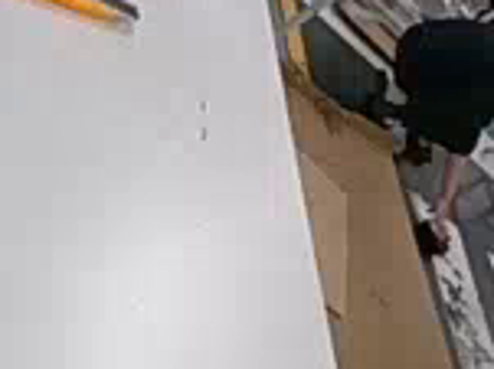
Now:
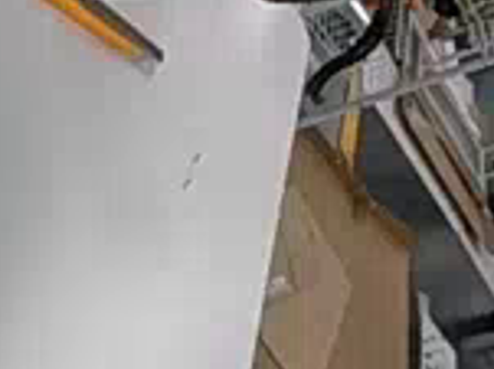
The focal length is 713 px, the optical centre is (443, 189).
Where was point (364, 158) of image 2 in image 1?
[316, 65]
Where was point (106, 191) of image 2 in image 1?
[136, 167]
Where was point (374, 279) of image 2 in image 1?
[364, 180]
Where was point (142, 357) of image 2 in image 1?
[229, 316]
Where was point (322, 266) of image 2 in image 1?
[312, 182]
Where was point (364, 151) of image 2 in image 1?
[314, 59]
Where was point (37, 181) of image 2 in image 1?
[72, 176]
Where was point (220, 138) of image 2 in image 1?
[215, 83]
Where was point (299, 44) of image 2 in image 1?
out of view
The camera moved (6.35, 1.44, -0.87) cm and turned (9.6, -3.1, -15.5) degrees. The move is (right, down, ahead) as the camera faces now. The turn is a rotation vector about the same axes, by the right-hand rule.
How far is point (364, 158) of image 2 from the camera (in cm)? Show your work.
Match in image 1: (316, 65)
Lens distortion: small
Corrected for the turn = (316, 65) rotated by (-9.6, 3.1, 15.5) degrees = (378, 161)
Parallax in x = 378 - 364 = 14 px
Pixels from centre = 378 - 443 = -65 px
Depth = (focal length × move right - pixels from centre × move ahead) / parallax = (713 × 6.35 - (-65) × (-0.87)) / 14 = (4527.55 - 56.55) / 14 = 4471 / 14 = 319.4 cm
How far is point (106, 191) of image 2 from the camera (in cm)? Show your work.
Match in image 1: (136, 167)
Lens distortion: small
Corrected for the turn = (136, 167) rotated by (-9.6, 3.1, 15.5) degrees = (181, 210)
Parallax in x = 181 - 106 = 75 px
Pixels from centre = 181 - 443 = -262 px
Depth = (focal length × move right - pixels from centre × move ahead) / parallax = (713 × 6.35 - (-262) × (-0.87)) / 75 = (4527.55 - 227.94) / 75 = 4299.61 / 75 = 57.3 cm
